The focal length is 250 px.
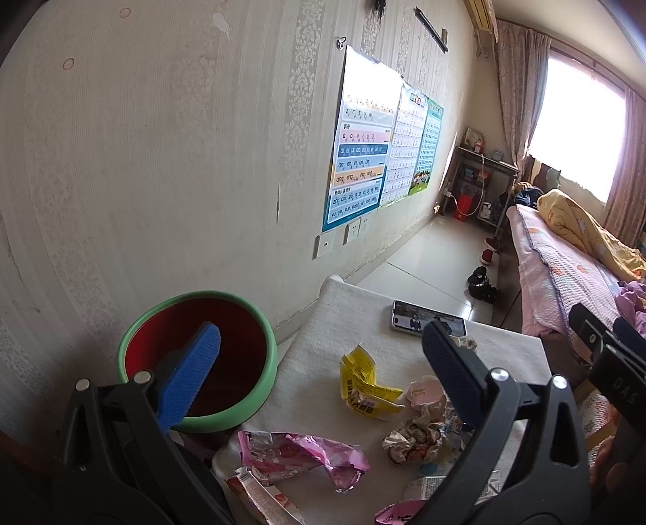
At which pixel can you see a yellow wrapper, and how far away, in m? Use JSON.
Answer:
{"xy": [365, 384], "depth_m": 0.274}

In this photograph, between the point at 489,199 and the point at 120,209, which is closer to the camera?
the point at 120,209

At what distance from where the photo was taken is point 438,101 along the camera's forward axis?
1168mm

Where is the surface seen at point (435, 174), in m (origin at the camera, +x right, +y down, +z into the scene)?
(0.865, -0.608, 1.689)

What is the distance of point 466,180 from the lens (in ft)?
7.312

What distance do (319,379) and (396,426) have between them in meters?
0.129

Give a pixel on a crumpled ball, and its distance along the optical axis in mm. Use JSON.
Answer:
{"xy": [416, 440], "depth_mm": 214}

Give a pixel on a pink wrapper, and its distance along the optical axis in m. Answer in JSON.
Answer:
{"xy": [307, 452], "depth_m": 0.198}

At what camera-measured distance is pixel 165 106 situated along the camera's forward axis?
282mm

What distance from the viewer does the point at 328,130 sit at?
0.609m

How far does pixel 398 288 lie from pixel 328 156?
0.834 m

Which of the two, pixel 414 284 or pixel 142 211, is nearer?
pixel 142 211

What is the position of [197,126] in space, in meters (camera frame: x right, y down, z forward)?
(-0.212, -0.218, 0.347)

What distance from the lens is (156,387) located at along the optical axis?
2.32 inches

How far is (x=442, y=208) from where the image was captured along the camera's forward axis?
7.486ft

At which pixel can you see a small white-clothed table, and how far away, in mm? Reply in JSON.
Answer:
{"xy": [323, 323], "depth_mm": 410}

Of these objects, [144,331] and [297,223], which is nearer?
[144,331]

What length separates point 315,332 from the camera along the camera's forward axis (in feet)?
1.285

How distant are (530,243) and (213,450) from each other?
55.83 inches

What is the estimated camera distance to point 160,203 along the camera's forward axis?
35.9 cm

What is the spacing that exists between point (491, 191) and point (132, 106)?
9.546 feet
